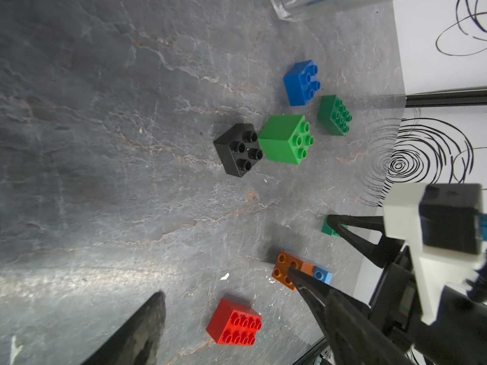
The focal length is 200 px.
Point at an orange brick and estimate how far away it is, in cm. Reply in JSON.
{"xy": [287, 260], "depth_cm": 24.8}
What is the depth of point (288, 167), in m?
0.257
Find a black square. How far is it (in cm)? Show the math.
Position in the image: (238, 148)
Endpoints: (220, 158), (258, 141)
Span in the image = sqrt((258 - 220)^2 + (158 - 141)^2) = 42 px
Physical span ≈ 3.5 cm
Depth = focal length * physical span / span in the image = 200 * 3.5 / 42 = 16.7 cm
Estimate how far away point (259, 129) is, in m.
0.206
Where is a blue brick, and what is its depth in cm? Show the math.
Position in the image: (301, 82)
Endpoints: (297, 63), (308, 102)
Span in the image = sqrt((308 - 297)^2 + (102 - 63)^2) = 41 px
Physical span ≈ 4.1 cm
Depth = focal length * physical span / span in the image = 200 * 4.1 / 41 = 20.0 cm
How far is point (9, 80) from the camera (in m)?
0.089
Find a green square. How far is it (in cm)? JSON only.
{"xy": [285, 138], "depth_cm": 18.2}
